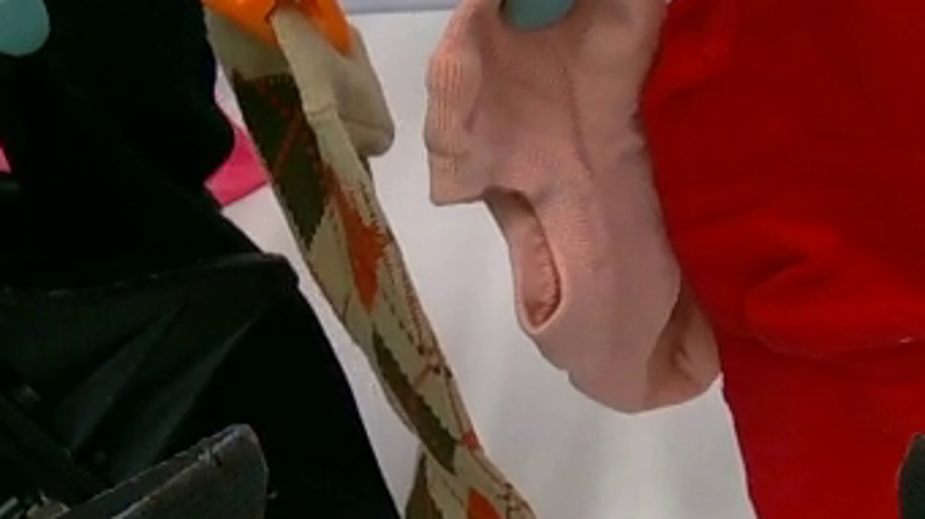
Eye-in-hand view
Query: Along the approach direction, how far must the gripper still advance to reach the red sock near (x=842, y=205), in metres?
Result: About 0.106 metres, forward only.
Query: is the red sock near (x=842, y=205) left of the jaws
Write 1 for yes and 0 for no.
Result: 0
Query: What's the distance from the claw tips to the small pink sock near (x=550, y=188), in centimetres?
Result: I estimate 9.5 centimetres.
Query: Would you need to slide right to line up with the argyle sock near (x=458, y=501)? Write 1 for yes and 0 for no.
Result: 0
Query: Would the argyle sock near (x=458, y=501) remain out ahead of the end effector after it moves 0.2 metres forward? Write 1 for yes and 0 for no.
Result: 0
